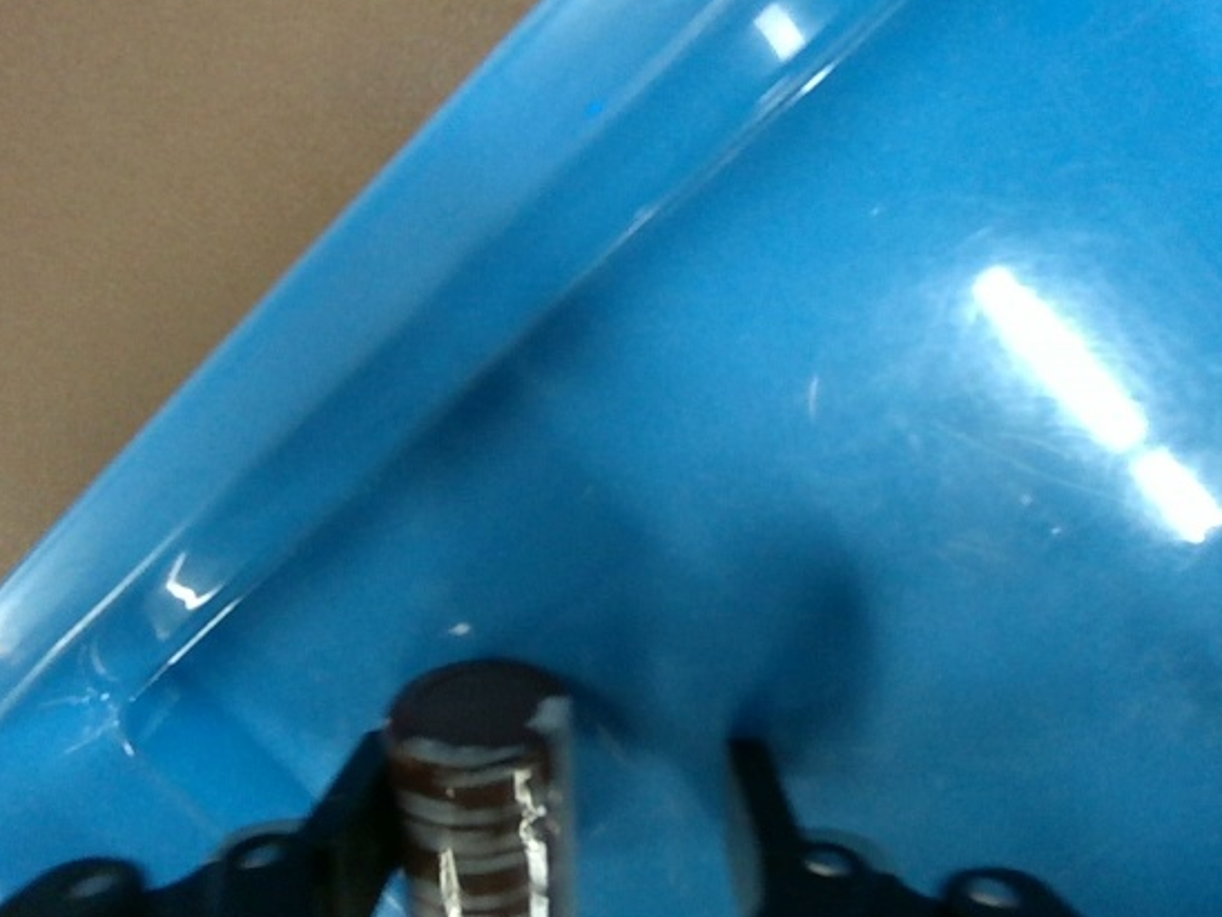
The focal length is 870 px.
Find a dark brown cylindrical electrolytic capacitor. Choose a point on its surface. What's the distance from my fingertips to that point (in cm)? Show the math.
Where the fingertips would meet: at (561, 805), depth ≈ 16.4 cm
Dark brown cylindrical electrolytic capacitor: at (478, 735), depth ≈ 12.9 cm
Ahead = object depth - fingertip depth = 12.9 - 16.4 = -3.5 cm
Right of the fingertips ≈ -1.0 cm
Down from the fingertips ≈ -2.4 cm
Straight-line distance = √(ahead² + right² + down²) = √((-3.5)² + (-1.0)² + (-2.4)²) = 4.4 cm
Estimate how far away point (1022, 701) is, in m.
0.140
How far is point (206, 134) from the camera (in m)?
0.127
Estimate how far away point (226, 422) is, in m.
0.107
